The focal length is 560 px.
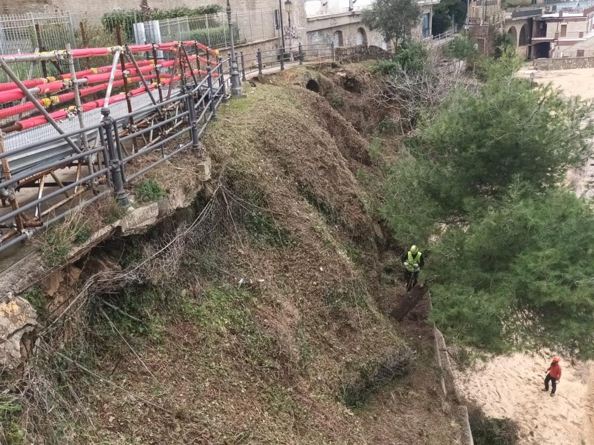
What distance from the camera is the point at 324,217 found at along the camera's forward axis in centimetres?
1318

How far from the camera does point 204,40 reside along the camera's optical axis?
21798 millimetres

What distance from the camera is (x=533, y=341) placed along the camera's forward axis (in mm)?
10523

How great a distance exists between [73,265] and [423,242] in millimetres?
8441

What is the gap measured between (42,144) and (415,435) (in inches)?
303

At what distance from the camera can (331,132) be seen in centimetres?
1828

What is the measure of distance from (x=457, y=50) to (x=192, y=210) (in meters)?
31.0

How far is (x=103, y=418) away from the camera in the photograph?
5807 mm

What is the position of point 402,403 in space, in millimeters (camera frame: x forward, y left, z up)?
(10609, -2009, -3441)

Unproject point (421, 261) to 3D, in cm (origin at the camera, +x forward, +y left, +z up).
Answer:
(1352, -300, -95)

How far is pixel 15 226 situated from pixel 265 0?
24.1 meters

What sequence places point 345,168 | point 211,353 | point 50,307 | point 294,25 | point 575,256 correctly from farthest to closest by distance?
point 294,25 → point 345,168 → point 575,256 → point 211,353 → point 50,307

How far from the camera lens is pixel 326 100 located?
64.3 feet

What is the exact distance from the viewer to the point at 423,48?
30359 mm

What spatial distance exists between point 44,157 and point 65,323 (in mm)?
1990

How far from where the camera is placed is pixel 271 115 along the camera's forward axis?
14.1 m

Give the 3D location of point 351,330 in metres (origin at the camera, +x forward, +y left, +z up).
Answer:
(10.91, -1.07, -2.10)

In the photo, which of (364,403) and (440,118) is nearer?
(364,403)

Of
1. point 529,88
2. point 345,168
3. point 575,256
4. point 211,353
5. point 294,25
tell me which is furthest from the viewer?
point 294,25

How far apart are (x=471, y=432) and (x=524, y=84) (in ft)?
23.8

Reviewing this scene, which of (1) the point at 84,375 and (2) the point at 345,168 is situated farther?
(2) the point at 345,168

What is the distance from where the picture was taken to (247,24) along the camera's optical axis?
26.0 meters

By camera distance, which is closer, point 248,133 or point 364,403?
point 364,403
